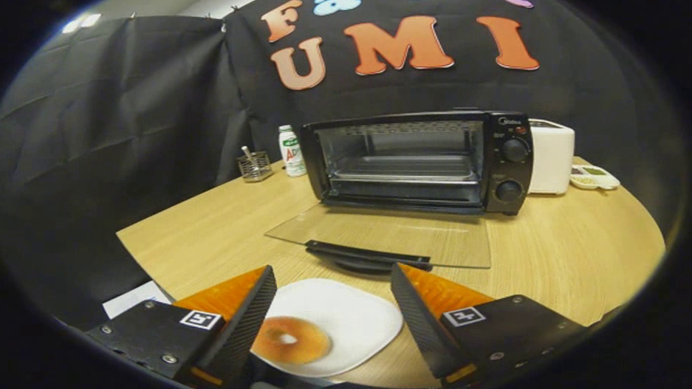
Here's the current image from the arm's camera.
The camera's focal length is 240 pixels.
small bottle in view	true
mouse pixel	not in the image
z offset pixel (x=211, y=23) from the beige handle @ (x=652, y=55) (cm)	beige handle not found
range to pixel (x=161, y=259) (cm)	34
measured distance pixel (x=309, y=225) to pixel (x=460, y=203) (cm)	26
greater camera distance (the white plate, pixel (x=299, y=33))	pixel (x=299, y=33)
